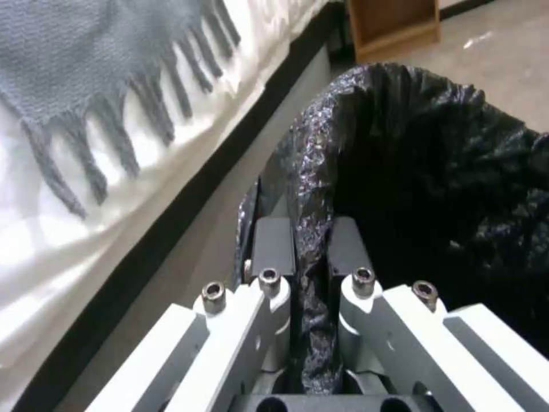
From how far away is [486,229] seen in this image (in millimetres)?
197

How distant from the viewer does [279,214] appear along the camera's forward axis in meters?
0.138

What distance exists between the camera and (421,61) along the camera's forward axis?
1271 mm

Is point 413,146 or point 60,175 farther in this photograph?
point 60,175

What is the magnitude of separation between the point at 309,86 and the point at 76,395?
1.006 m

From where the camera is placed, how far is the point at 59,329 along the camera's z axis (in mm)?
358

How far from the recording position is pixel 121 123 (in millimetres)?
407

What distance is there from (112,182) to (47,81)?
0.377 ft

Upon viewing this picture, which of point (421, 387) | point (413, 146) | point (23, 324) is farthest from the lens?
point (23, 324)

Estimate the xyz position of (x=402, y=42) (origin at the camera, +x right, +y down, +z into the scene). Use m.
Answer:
(0.644, -0.644, 1.432)

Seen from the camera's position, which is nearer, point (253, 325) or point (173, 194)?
point (253, 325)

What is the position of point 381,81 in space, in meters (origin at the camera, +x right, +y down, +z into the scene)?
(0.057, -0.052, 0.151)

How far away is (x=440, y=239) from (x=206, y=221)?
0.547 m

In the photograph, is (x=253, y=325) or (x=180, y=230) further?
(x=180, y=230)

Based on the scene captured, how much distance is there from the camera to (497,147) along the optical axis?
7.17 inches

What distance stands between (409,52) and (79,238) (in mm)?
1538

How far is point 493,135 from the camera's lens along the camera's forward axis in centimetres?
18.0

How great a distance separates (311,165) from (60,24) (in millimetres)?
423

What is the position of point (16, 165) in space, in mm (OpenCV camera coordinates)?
(-292, -38, 313)

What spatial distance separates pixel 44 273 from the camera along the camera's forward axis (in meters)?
0.329

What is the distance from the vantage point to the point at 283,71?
36.24 inches

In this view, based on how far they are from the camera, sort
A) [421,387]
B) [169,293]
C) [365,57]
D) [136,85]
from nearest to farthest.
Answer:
[421,387] < [136,85] < [169,293] < [365,57]

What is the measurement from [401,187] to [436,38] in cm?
150.6
